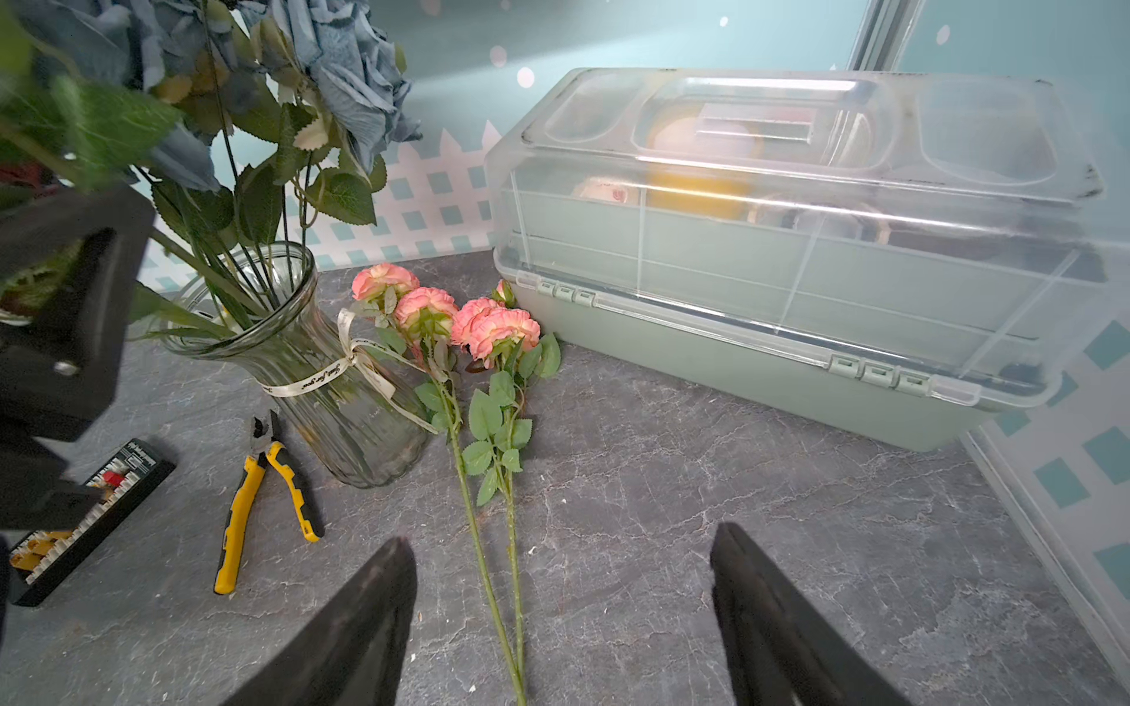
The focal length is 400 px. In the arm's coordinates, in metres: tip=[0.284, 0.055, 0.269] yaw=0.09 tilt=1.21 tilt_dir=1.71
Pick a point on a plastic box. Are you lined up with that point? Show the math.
Plastic box: pixel (849, 246)
Spot straight below the gripper: (608, 678)
Gap right in the picture ≈ 0.178 m
Gap up in the picture ≈ 0.187 m
Picture right, in the arm's axes = (cos(yaw), sin(yaw)) = (cos(0.09), sin(0.09)) = (0.996, 0.090)
Picture up, in the arm's axes = (-sin(yaw), cos(yaw)) = (-0.090, 0.996)
Move = gap right × picture right + gap up × picture up = 0.178 × (0.996, 0.090) + 0.187 × (-0.090, 0.996) = (0.160, 0.202) m
Goal = tip + move = (0.284, 0.055) + (0.160, 0.202) = (0.444, 0.257) m
Length of the move = √(0.160² + 0.202²) = 0.258 m
Lined up (within 0.02 m)? 0.258 ≥ 0.02, so no
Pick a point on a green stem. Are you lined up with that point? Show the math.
Green stem: pixel (449, 398)
Spot straight below the gripper: (608, 678)
Gap right in the picture ≈ -0.150 m
Gap up in the picture ≈ 0.218 m
Picture right, in the arm's axes = (cos(yaw), sin(yaw)) = (cos(0.09), sin(0.09)) = (0.996, 0.090)
Picture up, in the arm's axes = (-sin(yaw), cos(yaw)) = (-0.090, 0.996)
Move = gap right × picture right + gap up × picture up = -0.150 × (0.996, 0.090) + 0.218 × (-0.090, 0.996) = (-0.169, 0.204) m
Goal = tip + move = (0.284, 0.055) + (-0.169, 0.204) = (0.115, 0.259) m
Length of the move = √((-0.169)² + 0.204²) = 0.265 m
Lined up (within 0.02 m)? 0.265 ≥ 0.02, so no
